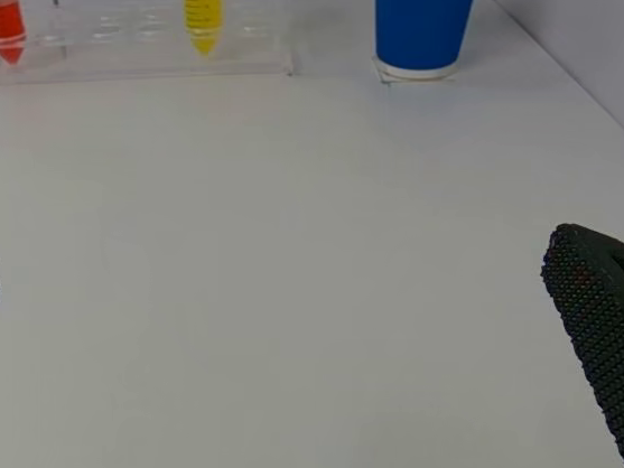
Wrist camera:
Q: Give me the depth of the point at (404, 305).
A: Close to 335 mm.
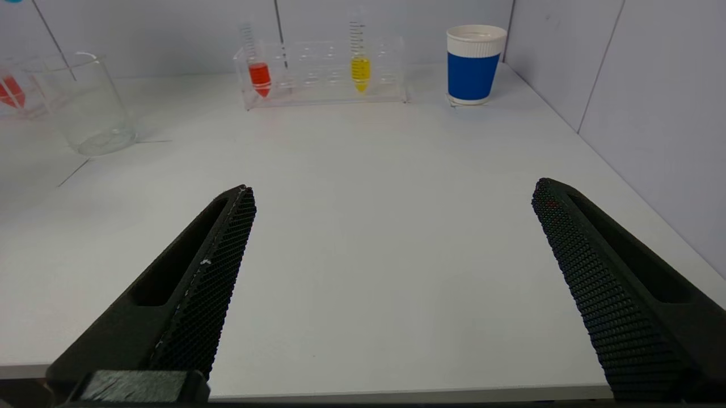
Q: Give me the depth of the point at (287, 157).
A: Close to 424 mm.
